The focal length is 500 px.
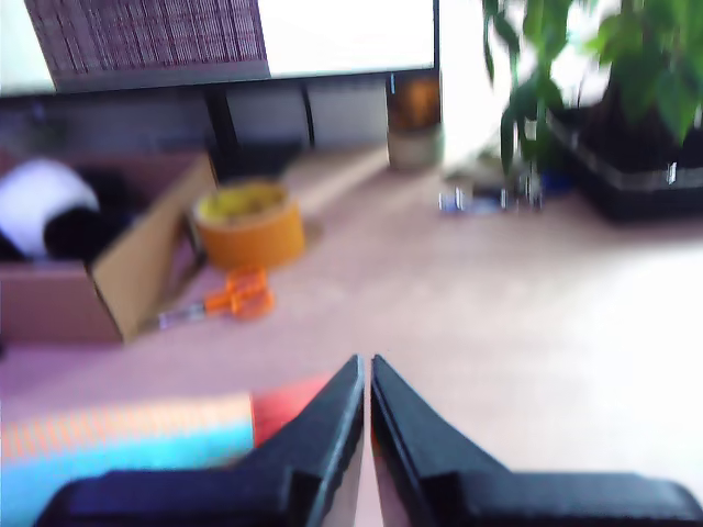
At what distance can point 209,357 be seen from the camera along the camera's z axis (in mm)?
343

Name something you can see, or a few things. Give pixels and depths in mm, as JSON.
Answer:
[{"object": "panda toy", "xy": [37, 198], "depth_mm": 404}]

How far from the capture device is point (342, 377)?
0.376 feet

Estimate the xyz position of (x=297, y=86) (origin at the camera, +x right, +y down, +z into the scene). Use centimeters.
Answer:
(-6.0, -17.4, 49.0)

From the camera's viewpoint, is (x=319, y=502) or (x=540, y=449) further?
(x=540, y=449)

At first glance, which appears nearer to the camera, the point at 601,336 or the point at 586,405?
the point at 586,405

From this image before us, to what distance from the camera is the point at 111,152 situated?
710mm

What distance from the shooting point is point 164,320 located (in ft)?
1.25

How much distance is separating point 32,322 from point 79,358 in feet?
0.13

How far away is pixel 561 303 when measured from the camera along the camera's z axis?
352 millimetres

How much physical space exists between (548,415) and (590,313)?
0.322 feet

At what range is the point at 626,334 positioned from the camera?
1.050ft

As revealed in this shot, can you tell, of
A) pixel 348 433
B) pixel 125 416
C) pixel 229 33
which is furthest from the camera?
pixel 229 33

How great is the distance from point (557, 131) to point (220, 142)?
1.331ft

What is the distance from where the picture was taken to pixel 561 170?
19.37 inches

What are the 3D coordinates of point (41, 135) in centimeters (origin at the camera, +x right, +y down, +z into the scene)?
(-42.4, -17.2, 67.2)

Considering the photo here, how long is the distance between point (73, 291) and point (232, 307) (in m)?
0.10

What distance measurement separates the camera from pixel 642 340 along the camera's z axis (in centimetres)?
31.4
